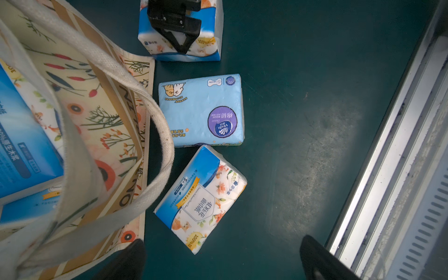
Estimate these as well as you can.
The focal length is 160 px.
Gripper needs to face the pale blue pack at x=201, y=103. What's the shift across and up/down, in metres?
Adjust 0.032 meters to the left and 0.034 meters up.
How far must the end effector move forward until its tips are level with the pale blue pack at x=201, y=103, in metres?
0.187 meters or so.
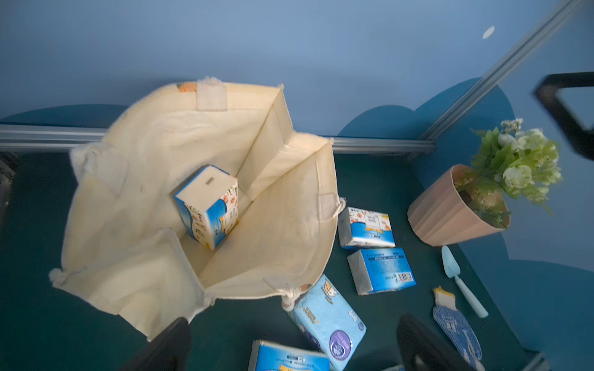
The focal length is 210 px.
Gripper needs to face the canvas bag at x=252, y=141. What's the shift across and up/down, in metres?
Adjust 0.068 meters to the left and 0.008 meters up.
How far must the end effector move forward until its tips are level with the barcode pack at x=380, y=268, in metres?
0.294 meters or so.
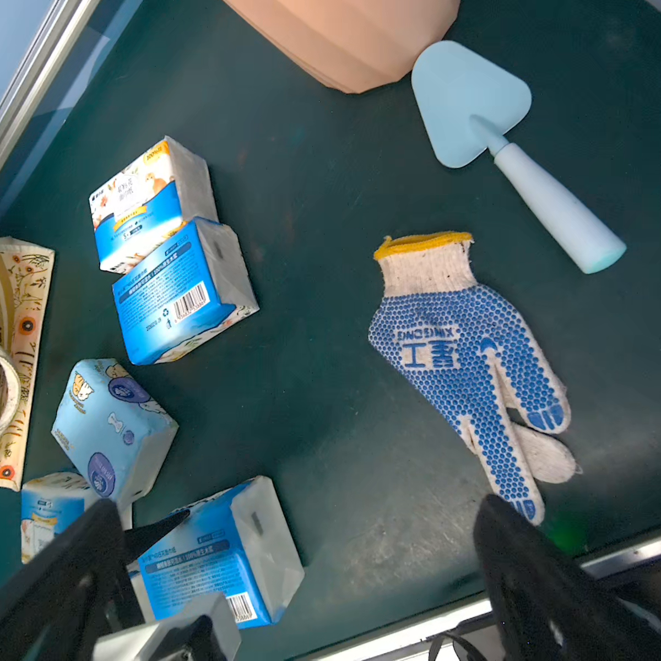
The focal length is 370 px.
Gripper needs to face the pale blue plastic trowel at x=474, y=99. What's the shift across and up/down, in metres?
Adjust 0.142 meters to the right and 0.099 meters up.
How far must the end effector move forward until its tips are level with the pale blue plastic trowel at x=474, y=99, in metres?
0.266 meters or so.
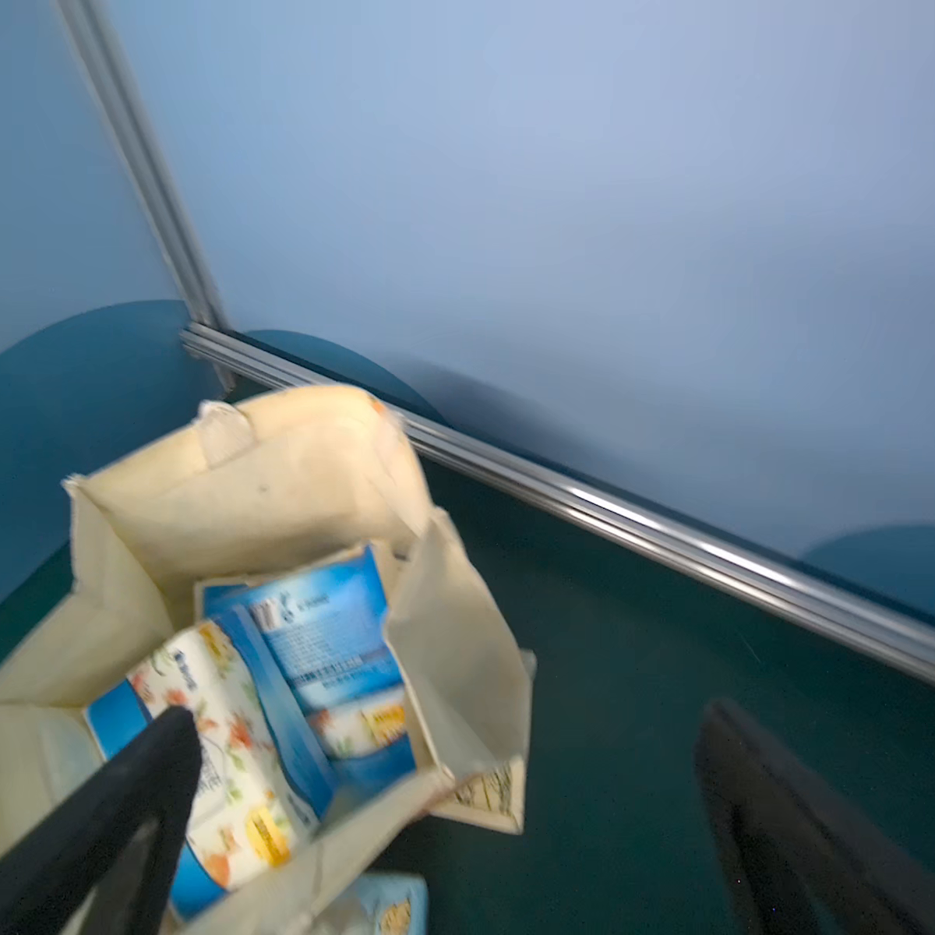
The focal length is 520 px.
How far must the end effector move forward until its tips are level with the canvas bag at x=287, y=478, in metres?
0.306 meters or so.
